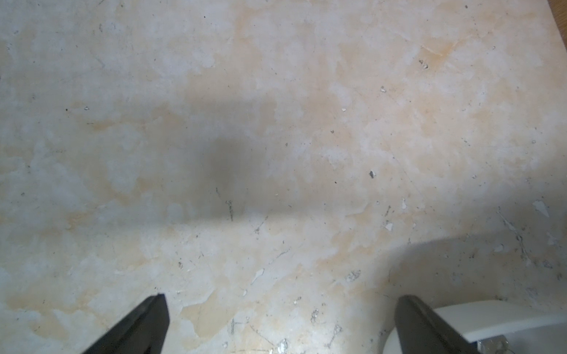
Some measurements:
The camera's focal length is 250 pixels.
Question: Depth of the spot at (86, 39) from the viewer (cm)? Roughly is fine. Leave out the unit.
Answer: 21

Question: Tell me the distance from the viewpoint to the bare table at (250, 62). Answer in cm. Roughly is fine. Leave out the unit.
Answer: 23

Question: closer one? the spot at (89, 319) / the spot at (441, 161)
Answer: spot at (89, 319)

